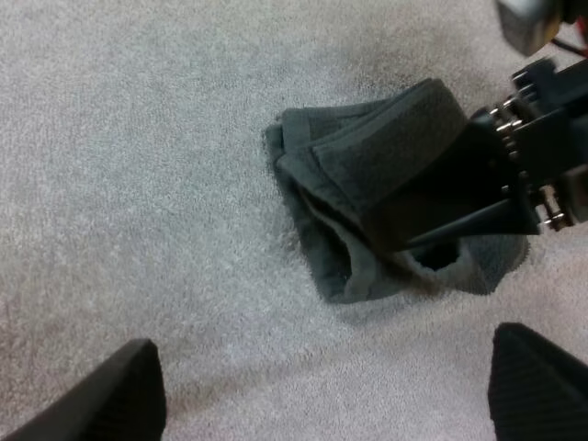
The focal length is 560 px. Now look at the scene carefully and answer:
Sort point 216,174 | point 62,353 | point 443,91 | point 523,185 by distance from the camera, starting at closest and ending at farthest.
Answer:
point 523,185, point 62,353, point 216,174, point 443,91

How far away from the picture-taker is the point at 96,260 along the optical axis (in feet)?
1.03

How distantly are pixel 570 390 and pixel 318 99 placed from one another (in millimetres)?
328

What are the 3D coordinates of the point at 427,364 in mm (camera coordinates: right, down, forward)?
(79, 86, 362)

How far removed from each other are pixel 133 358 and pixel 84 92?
0.29 m

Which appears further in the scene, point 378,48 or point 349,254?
point 378,48

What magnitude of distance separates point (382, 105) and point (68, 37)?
0.21 metres

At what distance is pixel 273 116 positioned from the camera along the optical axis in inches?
14.58

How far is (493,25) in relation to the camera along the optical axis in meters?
0.45

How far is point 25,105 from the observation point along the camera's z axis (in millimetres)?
324

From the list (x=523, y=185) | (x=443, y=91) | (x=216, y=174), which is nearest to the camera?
(x=523, y=185)

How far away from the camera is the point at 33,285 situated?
0.30 meters

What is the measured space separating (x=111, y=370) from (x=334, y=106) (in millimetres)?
326

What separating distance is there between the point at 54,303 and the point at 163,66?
0.522 ft

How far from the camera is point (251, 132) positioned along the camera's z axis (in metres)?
0.36

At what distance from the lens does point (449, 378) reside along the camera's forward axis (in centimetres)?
36.5

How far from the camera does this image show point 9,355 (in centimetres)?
28.9

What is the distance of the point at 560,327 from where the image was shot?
0.40 metres

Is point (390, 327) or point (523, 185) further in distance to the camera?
point (390, 327)

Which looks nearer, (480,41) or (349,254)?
(349,254)

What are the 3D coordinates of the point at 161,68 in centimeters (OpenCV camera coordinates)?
(-9.1, -10.2, 35.5)

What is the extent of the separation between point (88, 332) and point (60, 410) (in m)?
0.25

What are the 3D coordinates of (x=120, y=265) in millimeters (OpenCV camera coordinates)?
(-104, 19, 318)
